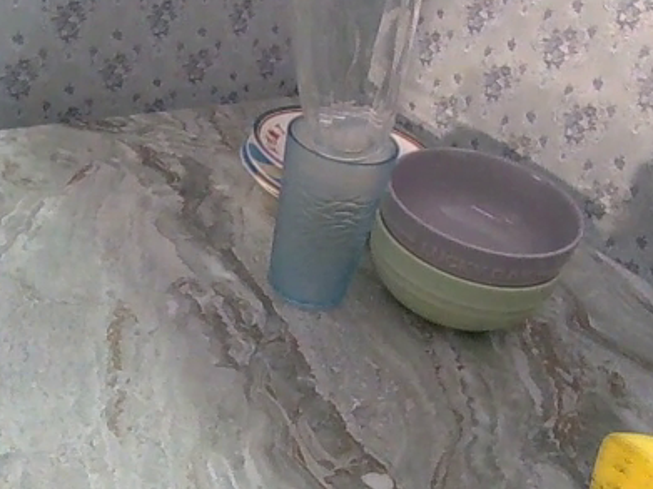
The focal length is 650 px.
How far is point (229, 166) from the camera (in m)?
0.71
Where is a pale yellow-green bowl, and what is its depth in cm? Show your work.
Location: (450, 301)
Edges: (373, 258), (531, 313)
Apparent span = sqrt((531 - 373)**2 + (313 - 258)**2) = 167 px
True span ~ 12.6 cm
Depth = focal length * true span / apparent span = 650 * 12.6 / 167 = 49.0 cm
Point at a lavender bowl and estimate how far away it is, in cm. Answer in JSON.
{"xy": [483, 217], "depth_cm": 57.0}
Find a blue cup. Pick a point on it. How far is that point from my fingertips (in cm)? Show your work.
Where the fingertips would meet: at (271, 473), depth ~ 9.3 cm
Blue cup: at (326, 207), depth ~ 46.7 cm
Forward = object depth - fingertip depth = 46.7 - 9.3 = 37.4 cm
Right of the fingertips ~ 4.3 cm
Down from the fingertips ~ -4.9 cm
Straight-line distance = sqrt(forward**2 + right**2 + down**2) = sqrt(37.4**2 + 4.3**2 + (-4.9)**2) = 38.0 cm
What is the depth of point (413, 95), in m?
0.90
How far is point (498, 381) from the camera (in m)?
0.49
